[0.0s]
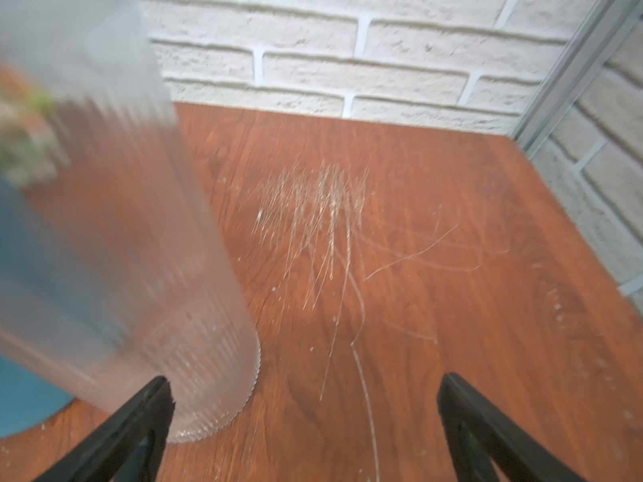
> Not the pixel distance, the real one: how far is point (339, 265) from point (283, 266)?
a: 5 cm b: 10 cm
a: 5 cm
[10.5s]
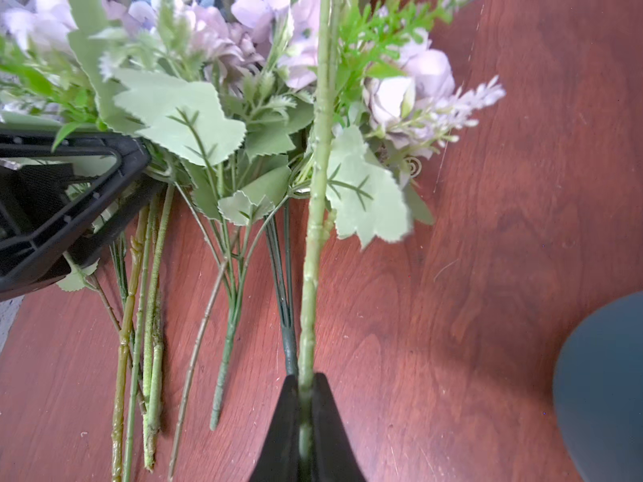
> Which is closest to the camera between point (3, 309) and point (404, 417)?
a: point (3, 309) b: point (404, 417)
b: point (404, 417)
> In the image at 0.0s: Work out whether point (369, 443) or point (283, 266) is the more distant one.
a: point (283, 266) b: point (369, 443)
a: point (283, 266)
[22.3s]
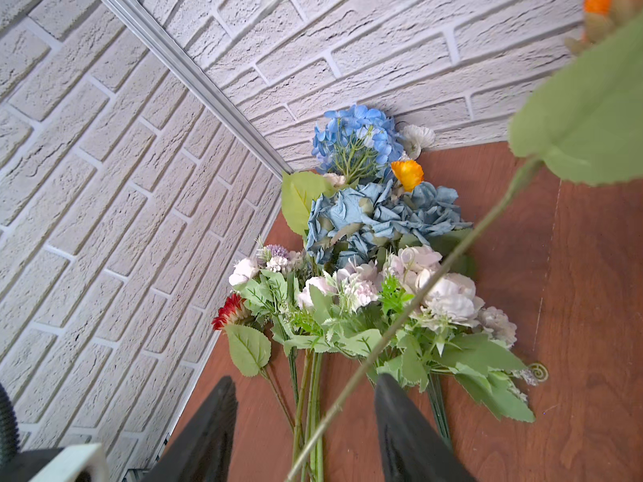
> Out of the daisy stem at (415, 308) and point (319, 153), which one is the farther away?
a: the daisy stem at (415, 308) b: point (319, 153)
b: point (319, 153)
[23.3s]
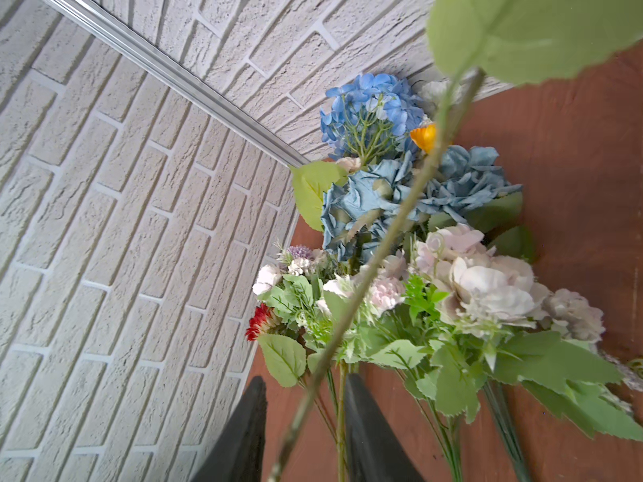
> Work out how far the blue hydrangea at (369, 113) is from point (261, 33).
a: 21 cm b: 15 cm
a: 21 cm
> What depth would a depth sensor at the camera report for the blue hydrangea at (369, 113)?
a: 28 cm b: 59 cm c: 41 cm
c: 41 cm
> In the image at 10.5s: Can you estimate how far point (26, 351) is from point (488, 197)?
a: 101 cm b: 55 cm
b: 55 cm
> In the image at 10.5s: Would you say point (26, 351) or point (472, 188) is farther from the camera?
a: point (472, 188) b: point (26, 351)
b: point (26, 351)
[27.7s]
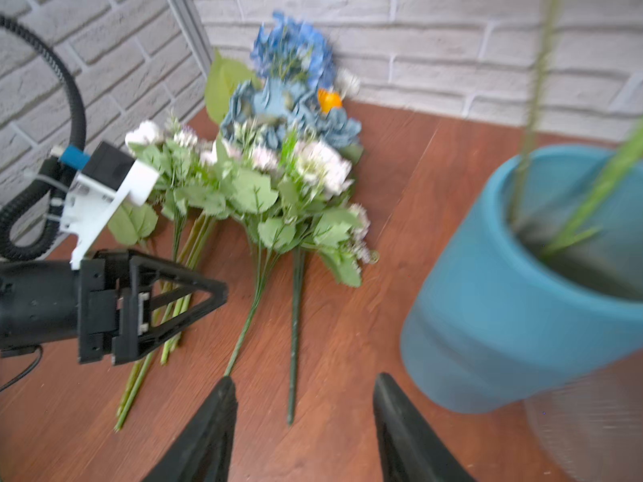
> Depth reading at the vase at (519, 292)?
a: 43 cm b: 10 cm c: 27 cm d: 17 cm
b: 10 cm
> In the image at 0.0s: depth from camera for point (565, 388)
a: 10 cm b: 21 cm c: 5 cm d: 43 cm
b: 21 cm
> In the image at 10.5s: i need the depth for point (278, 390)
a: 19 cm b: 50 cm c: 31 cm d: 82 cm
a: 19 cm
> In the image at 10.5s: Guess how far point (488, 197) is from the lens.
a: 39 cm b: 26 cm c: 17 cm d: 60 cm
c: 17 cm
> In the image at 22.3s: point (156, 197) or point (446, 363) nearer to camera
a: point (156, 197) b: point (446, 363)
b: point (446, 363)
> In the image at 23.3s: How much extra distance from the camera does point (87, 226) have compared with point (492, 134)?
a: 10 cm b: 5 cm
a: 10 cm
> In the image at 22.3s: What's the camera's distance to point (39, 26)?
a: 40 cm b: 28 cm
a: 40 cm
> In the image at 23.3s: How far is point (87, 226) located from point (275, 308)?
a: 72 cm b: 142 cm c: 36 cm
c: 36 cm
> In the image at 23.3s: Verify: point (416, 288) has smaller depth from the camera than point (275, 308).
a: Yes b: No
a: Yes
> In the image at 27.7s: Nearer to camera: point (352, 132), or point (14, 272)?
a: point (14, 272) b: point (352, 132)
a: point (14, 272)
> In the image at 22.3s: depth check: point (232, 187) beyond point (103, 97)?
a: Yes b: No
a: Yes
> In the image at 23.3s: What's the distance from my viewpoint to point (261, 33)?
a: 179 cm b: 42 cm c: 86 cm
b: 42 cm
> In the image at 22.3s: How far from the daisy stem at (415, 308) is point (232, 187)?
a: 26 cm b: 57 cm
b: 57 cm
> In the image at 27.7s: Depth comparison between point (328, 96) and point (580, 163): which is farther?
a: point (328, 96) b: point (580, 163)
a: point (328, 96)
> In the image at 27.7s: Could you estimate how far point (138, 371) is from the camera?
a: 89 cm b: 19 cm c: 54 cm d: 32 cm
d: 32 cm
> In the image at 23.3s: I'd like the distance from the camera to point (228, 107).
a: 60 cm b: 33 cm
a: 60 cm
